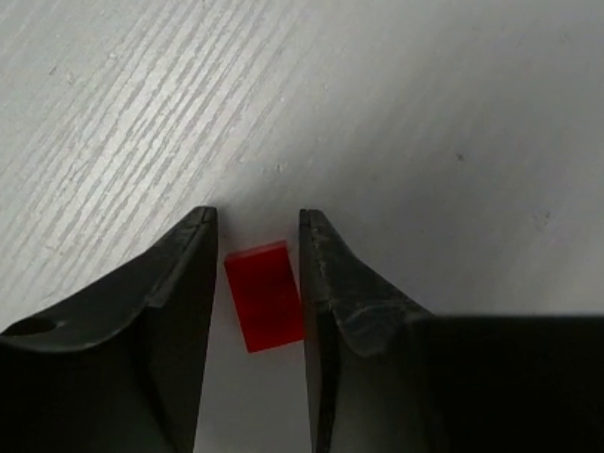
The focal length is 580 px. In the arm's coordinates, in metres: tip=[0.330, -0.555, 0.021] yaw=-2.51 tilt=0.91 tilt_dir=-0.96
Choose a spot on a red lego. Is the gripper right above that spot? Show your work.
Red lego: pixel (264, 296)
Where the gripper would land: (255, 222)
Offset right in the picture ≈ 0.002 m
Offset up in the picture ≈ -0.018 m
Picture right, in the arm's axes = (cos(yaw), sin(yaw)) = (cos(-2.51), sin(-2.51)) = (-0.807, -0.590)
Picture up, in the arm's axes = (-sin(yaw), cos(yaw)) = (0.590, -0.807)
Move = offset right * picture right + offset up * picture up = 0.002 * (-0.807, -0.590) + (-0.018) * (0.590, -0.807) = (-0.012, 0.013) m
Target = tip + move = (0.330, -0.555) + (-0.012, 0.013) = (0.318, -0.542) m
Length of the move = sqrt((-0.012)^2 + 0.013^2) = 0.018 m
Lined up (within 0.02 m)? 0.018 < 0.02, so yes
